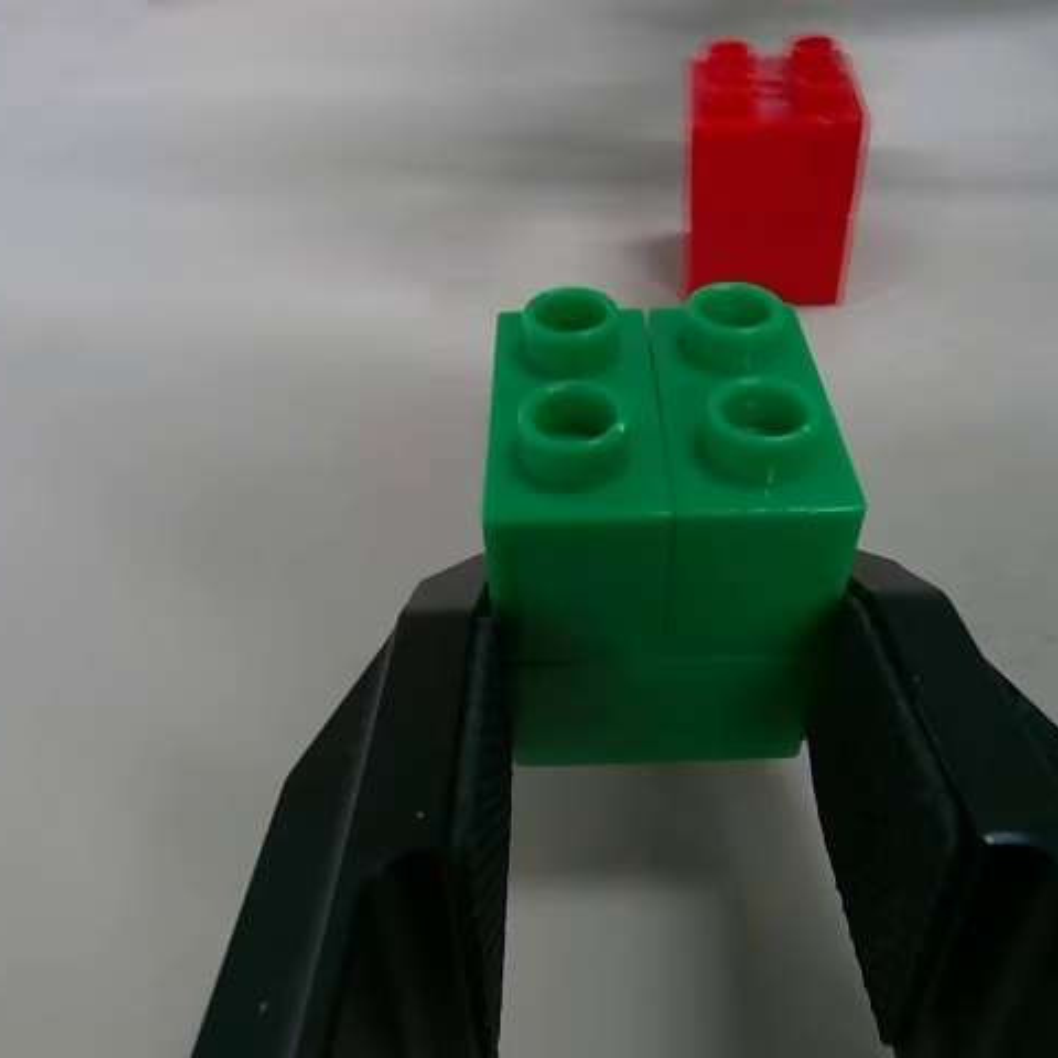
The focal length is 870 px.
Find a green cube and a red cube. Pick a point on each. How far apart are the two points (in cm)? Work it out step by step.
Green cube: at (671, 508), depth ≈ 7.3 cm
Red cube: at (774, 166), depth ≈ 16.6 cm
Gap across the image ≈ 7.5 cm
Depth gap = 16.6 − 7.3 = 9.3 cm
Straight-line distance = √(gap across the image² + depth gap²) = √(7.5² + 9.3²) = 11.9 cm
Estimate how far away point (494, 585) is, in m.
0.078
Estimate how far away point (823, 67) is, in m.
0.170
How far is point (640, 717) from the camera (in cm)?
8.9
